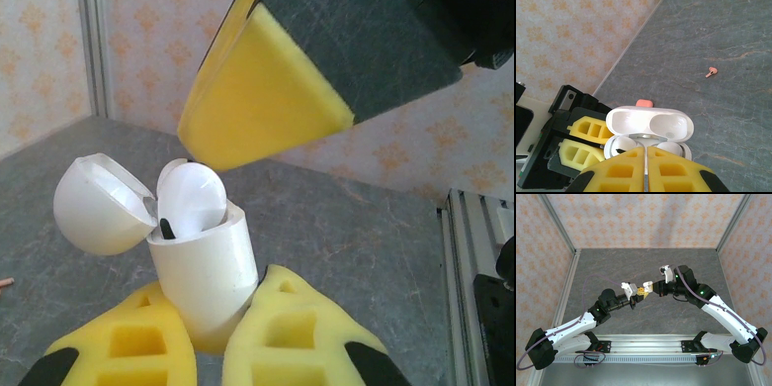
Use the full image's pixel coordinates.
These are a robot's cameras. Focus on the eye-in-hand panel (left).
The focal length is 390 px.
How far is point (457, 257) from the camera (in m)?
0.51
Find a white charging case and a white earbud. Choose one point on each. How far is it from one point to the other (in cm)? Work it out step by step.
White charging case: pixel (203, 262), depth ≈ 7.2 cm
White earbud: pixel (191, 196), depth ≈ 7.9 cm
Offset in the image plane ≈ 1.2 cm
Depth offset = 7.9 - 7.2 = 0.7 cm
Distance = √(offset in the image plane² + depth offset²) = √(1.2² + 0.7²) = 1.4 cm
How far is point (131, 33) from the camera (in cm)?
80.4
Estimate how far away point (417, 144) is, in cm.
64.7
